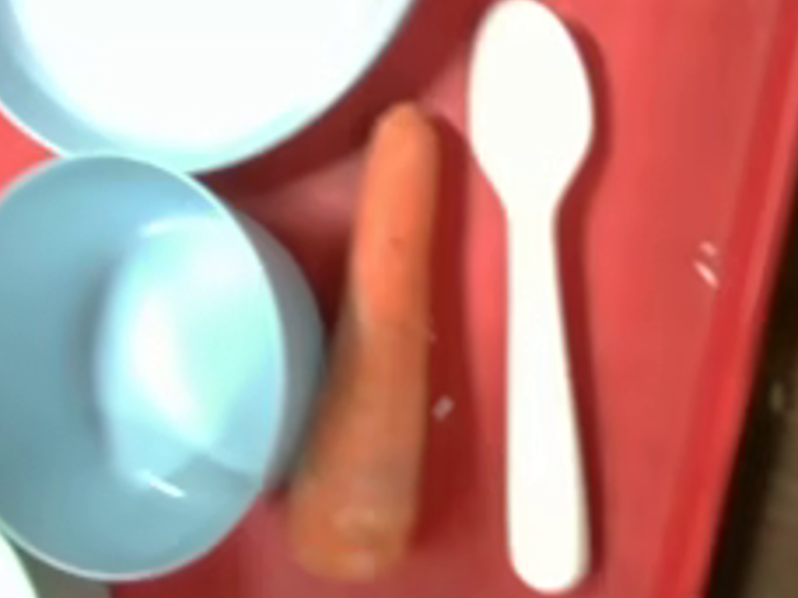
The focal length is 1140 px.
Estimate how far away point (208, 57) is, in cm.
34.9
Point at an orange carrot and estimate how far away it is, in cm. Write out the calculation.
Location: (358, 477)
Edge pixels: (339, 579), (430, 123)
Apparent span = √((430 − 339)² + (579 − 123)²) = 465 px
Actual span ≈ 12.8 cm
Distance from the camera = focal length × actual span / apparent span = 1140 × 12.8 / 465 = 31.4 cm
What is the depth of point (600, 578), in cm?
31.3
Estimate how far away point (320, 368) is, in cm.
31.8
